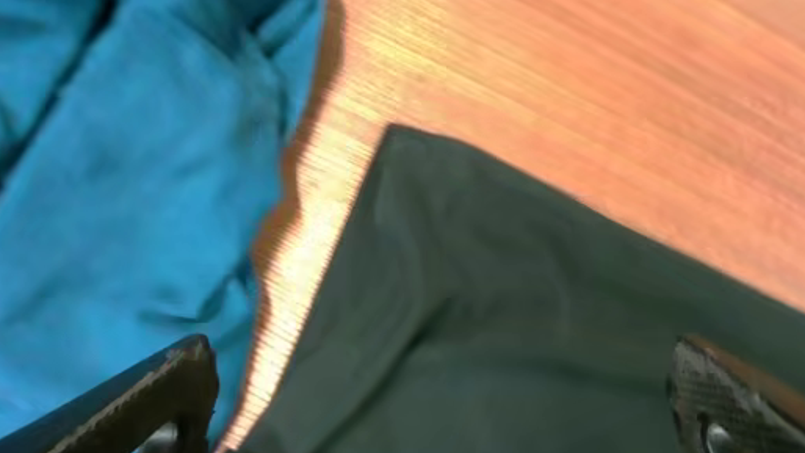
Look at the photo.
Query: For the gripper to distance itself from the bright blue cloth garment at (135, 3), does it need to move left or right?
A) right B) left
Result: A)
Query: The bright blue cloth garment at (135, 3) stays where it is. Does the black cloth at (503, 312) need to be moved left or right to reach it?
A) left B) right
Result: A)
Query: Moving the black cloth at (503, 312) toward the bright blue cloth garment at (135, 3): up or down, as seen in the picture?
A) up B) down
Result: A)
